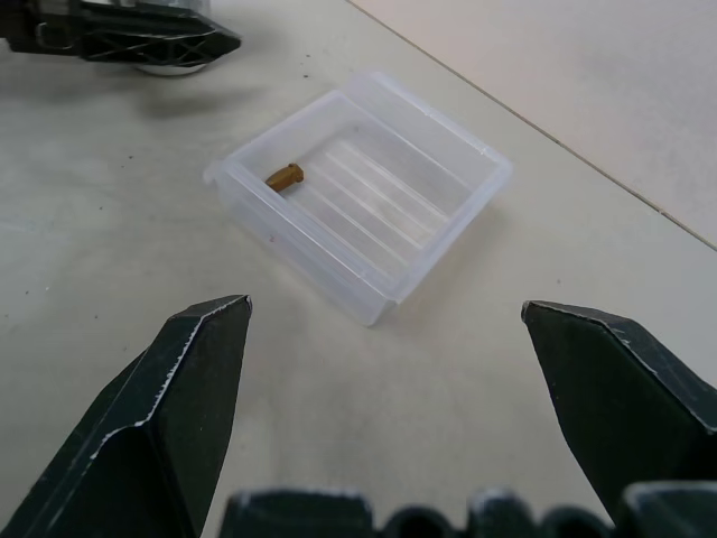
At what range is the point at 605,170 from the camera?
33.1 centimetres

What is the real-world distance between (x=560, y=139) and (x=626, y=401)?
0.318 m

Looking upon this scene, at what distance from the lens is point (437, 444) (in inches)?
7.67

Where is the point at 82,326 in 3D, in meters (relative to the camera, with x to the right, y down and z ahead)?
(-0.120, 0.027, 0.193)

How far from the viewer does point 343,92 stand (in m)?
0.308

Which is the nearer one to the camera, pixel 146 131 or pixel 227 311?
pixel 227 311

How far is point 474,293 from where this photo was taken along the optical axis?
24.5cm

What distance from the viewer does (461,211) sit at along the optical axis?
0.833ft

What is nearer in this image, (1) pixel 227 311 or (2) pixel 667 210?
(1) pixel 227 311

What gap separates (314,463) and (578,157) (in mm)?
294

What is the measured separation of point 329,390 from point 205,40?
0.211 metres

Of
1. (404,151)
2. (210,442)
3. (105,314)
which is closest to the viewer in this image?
(210,442)

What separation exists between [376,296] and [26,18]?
21.8 centimetres

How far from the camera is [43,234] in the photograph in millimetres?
213

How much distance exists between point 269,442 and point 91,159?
0.587 feet

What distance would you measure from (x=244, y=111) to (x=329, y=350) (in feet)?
0.543

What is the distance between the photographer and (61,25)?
0.722 feet

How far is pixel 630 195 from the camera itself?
1.056ft

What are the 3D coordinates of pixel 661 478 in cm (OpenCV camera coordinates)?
(4.4, 3.1, 6.3)

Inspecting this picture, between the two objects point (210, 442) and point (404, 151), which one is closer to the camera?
point (210, 442)

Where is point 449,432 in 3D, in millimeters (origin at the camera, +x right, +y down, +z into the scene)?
(43, 75, 198)

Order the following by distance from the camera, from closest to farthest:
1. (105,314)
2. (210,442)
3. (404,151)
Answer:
(210,442) → (105,314) → (404,151)

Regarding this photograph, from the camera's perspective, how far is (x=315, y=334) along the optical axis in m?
0.214
